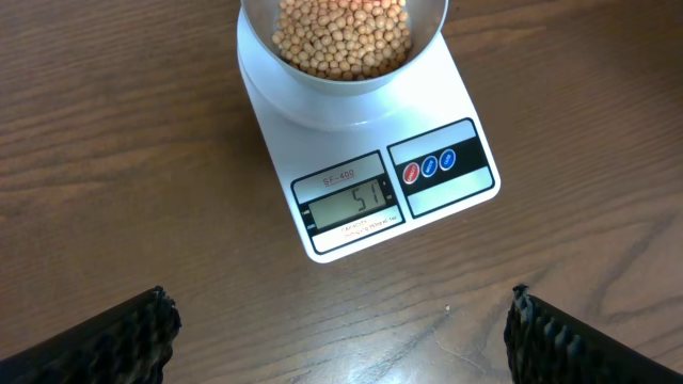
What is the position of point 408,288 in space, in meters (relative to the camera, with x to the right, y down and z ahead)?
(0.047, 0.072, 0.260)

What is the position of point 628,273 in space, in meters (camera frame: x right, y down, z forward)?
(0.225, 0.064, 0.273)

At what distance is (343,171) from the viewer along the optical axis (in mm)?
248

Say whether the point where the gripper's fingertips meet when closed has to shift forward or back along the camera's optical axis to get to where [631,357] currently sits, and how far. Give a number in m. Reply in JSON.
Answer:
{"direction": "back", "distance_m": 0.034}

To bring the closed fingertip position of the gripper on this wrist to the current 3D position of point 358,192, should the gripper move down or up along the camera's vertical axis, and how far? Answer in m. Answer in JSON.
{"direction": "up", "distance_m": 0.034}

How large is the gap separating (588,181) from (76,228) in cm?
39.8

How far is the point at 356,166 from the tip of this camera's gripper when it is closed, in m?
0.16

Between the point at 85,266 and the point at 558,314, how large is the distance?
0.29m

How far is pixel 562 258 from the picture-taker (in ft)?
0.89

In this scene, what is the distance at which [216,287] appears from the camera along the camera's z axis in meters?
0.25

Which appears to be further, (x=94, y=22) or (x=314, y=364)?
(x=94, y=22)

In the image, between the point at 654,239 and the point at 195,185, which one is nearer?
the point at 195,185

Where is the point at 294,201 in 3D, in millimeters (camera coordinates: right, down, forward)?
(-36, 6, 243)

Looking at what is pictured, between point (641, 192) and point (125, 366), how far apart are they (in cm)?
36.2

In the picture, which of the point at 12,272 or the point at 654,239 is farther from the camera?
the point at 654,239

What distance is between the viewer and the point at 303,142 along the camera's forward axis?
0.25 meters

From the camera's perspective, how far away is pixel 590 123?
290mm

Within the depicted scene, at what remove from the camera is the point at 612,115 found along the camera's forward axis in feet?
0.96

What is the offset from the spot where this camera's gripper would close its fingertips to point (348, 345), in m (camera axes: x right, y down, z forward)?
(0.003, 0.077, 0.156)

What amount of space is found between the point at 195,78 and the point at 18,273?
0.19 meters

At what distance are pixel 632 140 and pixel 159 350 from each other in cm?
36.4

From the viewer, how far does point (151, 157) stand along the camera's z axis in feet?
0.85

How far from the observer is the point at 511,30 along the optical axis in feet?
0.97

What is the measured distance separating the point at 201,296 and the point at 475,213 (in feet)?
0.71

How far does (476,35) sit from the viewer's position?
294mm
